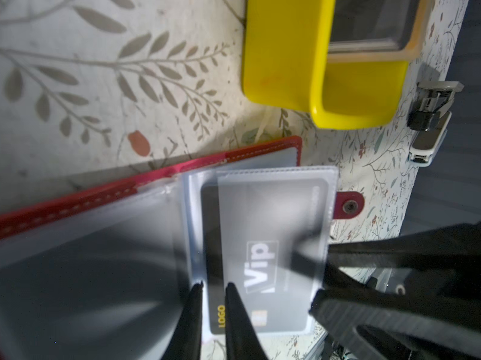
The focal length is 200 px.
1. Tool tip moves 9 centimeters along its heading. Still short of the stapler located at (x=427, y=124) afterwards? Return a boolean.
True
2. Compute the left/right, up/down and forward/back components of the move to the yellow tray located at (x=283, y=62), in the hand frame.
Right: 2.5 centimeters, up: 9.1 centimeters, forward: 1.8 centimeters.
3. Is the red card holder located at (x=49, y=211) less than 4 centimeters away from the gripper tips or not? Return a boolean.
False
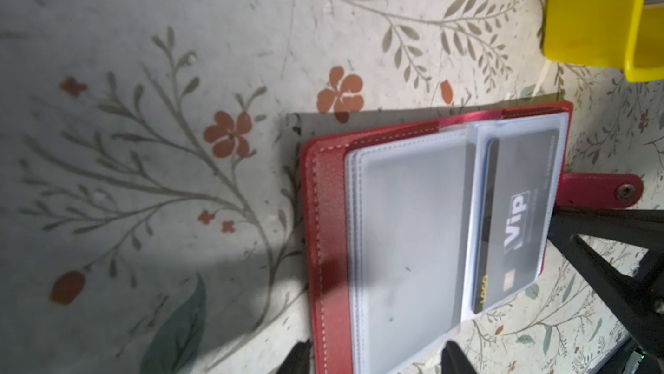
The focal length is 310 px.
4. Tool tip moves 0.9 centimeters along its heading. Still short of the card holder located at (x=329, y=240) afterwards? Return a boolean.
True
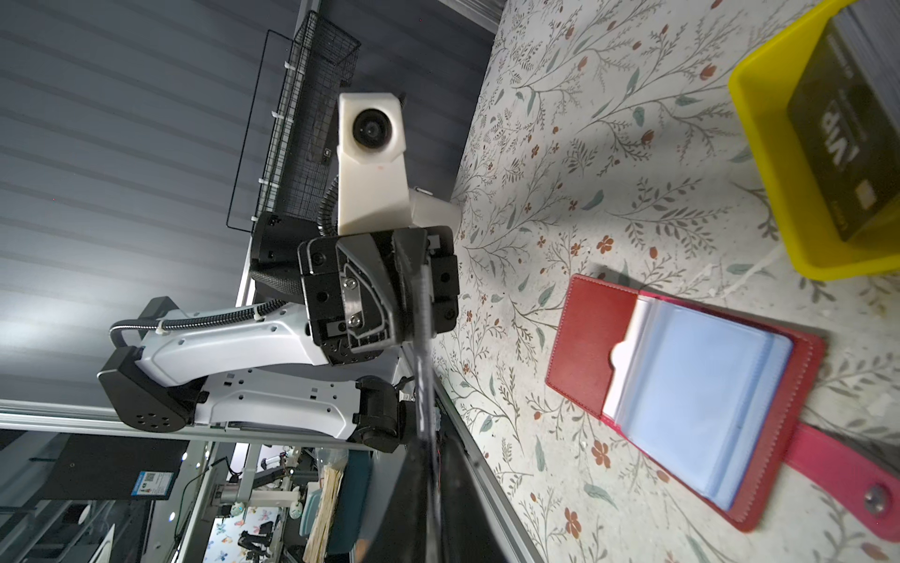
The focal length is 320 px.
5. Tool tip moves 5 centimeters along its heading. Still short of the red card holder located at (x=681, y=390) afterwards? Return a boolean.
True
